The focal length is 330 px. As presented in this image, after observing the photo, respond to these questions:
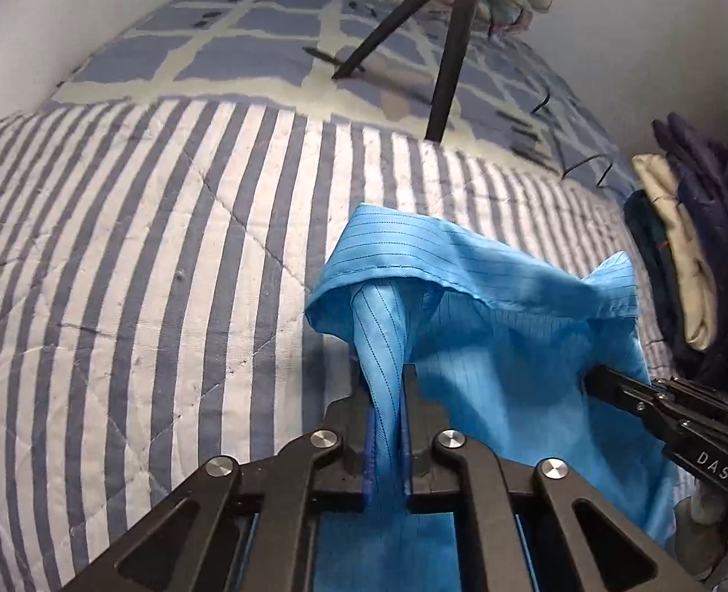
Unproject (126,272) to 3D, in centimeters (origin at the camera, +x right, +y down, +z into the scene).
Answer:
(-11.2, -1.0, 12.8)

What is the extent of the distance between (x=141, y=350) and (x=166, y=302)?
0.024 metres

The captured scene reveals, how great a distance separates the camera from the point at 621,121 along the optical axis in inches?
45.18

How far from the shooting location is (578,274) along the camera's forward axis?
235mm

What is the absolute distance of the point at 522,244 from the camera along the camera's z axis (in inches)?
8.84

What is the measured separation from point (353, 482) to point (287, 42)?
40.6cm

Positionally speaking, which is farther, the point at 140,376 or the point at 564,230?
the point at 564,230

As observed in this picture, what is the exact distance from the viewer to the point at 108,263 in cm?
12.6

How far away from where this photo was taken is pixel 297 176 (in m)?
0.185

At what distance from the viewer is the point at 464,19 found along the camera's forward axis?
0.647ft

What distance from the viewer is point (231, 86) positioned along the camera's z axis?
0.219 m

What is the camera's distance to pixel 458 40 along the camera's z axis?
212mm

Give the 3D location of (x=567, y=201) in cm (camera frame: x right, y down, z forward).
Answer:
(20.7, -9.7, 28.7)

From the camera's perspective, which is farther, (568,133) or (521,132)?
(568,133)

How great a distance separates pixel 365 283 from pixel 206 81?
0.244 metres

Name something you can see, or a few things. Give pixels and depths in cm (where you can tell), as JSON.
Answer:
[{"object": "striped bedspread", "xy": [139, 271], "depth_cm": 13.1}, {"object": "black tripod", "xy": [449, 55], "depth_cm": 22.2}, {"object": "checked blue blanket", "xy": [254, 43], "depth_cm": 27.5}, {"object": "bright blue pinstriped garment", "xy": [498, 347]}]

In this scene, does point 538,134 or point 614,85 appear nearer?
point 538,134

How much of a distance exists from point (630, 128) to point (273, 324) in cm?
196.6
